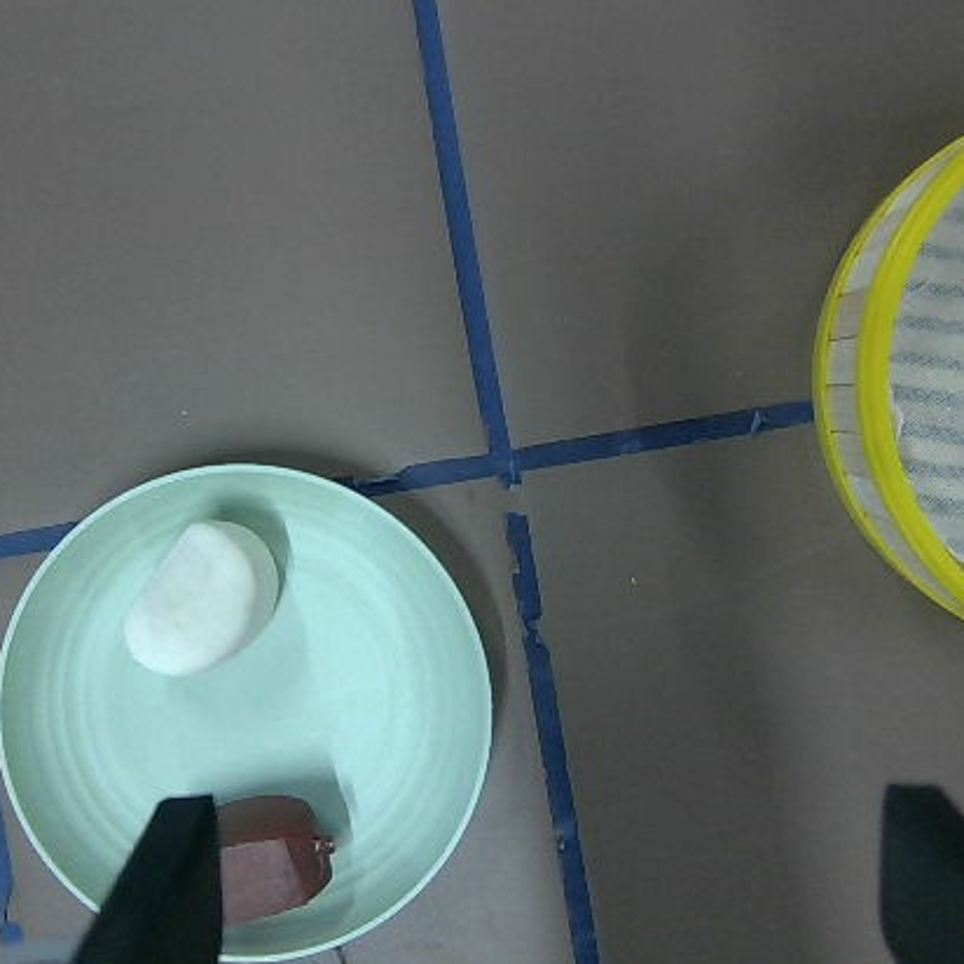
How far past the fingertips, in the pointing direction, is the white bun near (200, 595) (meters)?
0.254 meters
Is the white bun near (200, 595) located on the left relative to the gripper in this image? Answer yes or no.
yes
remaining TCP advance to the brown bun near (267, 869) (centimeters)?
24.3 centimeters
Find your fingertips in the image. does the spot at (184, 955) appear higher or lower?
lower
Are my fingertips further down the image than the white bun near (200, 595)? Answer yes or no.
yes
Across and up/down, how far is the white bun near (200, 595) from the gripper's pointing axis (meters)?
left 0.114 meters, down 0.034 meters
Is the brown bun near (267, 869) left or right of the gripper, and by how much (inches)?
left 3.4 inches
